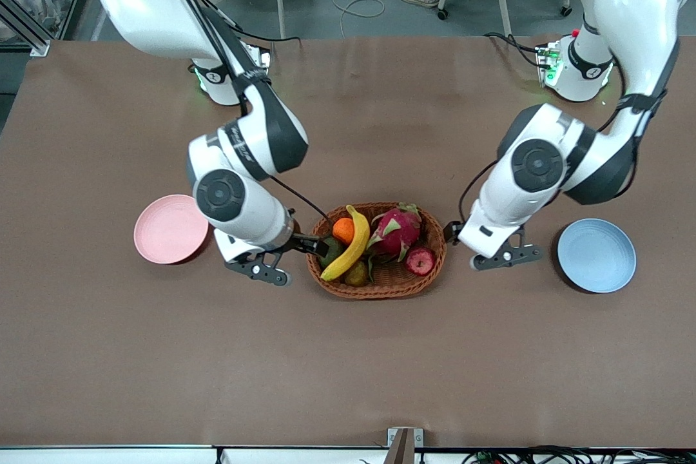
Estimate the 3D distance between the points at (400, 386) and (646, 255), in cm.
71.7
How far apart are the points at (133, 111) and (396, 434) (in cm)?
119.9
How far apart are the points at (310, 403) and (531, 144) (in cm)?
78.3
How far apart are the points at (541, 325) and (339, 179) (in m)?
0.660
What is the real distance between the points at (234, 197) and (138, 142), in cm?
92.1
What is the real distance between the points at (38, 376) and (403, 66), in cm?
126.7
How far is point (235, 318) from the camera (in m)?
1.064
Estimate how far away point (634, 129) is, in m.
0.581
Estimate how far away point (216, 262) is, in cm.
112.2
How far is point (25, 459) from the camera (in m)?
0.966
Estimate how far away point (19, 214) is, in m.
1.176
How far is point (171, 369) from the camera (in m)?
1.027
